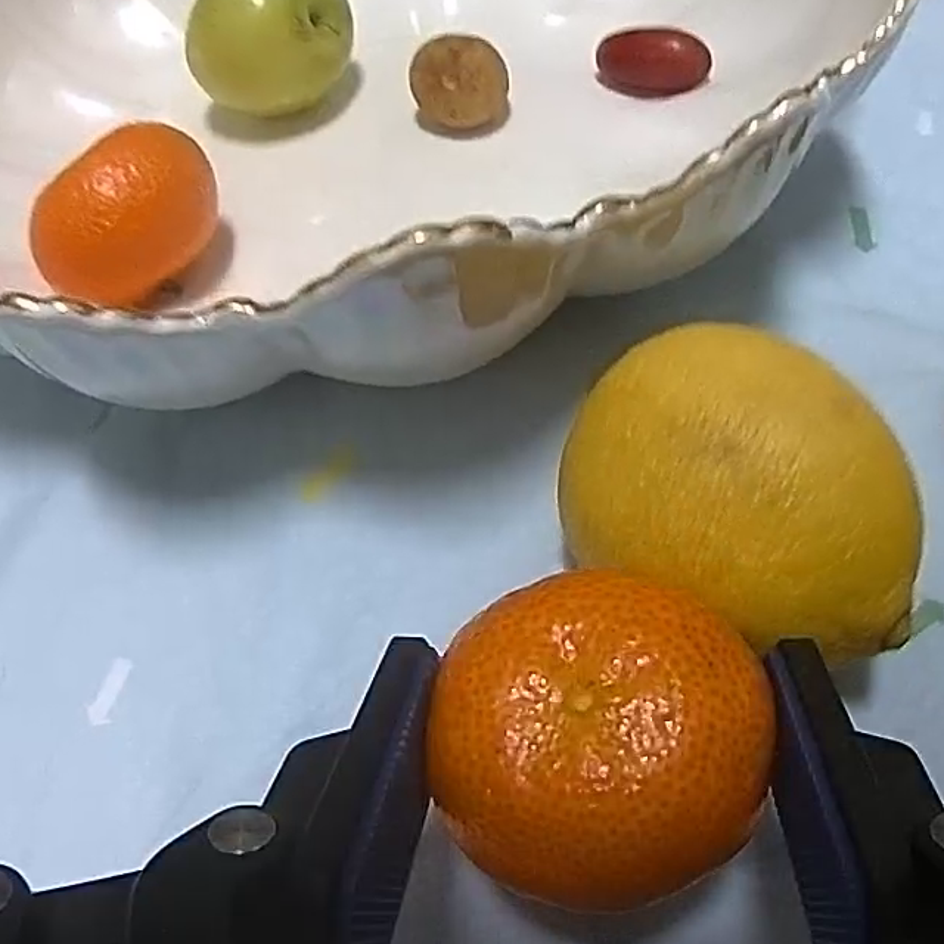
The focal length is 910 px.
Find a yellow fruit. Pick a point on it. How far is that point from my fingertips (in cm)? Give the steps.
Where the fingertips would meet: pixel (598, 669), depth ≈ 13.1 cm
Yellow fruit: pixel (729, 471), depth ≈ 12.9 cm
Ahead = object depth - fingertip depth = 12.9 - 13.1 = -0.2 cm
Right of the fingertips ≈ 1.9 cm
Down from the fingertips ≈ -2.9 cm
Straight-line distance = sqrt(ahead^2 + right^2 + down^2) = sqrt((-0.2)^2 + 1.9^2 + (-2.9)^2) = 3.5 cm
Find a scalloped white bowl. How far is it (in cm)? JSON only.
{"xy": [385, 251], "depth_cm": 11.7}
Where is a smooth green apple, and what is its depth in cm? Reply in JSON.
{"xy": [270, 31], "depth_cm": 21.4}
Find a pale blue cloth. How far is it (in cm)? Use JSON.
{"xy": [33, 624], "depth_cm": 15.7}
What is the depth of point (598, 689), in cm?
10.1
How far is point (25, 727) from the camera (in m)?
0.144
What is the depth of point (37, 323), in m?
0.115
